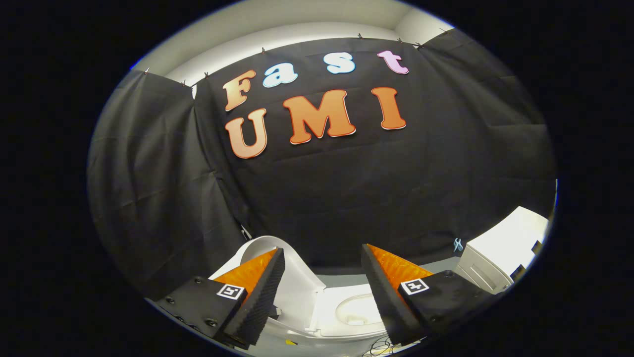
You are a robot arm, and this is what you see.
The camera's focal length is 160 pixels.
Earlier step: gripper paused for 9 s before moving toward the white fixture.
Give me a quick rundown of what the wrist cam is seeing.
Fisheye view of a black curtain backdrop with large cutout letters reading "Fast UMI" on it. Two dark gripper fingers with orange parts and square black-and-white markers come in from the bottom. Below the curtain there's a white toilet-like fixture, with a white boxy object off to the right.

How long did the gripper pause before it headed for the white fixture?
9 s

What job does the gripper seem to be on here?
Probably something with the white toilet-like fixture

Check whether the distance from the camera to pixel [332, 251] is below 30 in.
No.

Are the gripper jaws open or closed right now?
The jaws are open, with a clear gap between them.

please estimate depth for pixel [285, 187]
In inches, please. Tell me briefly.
Around 39.9 in.

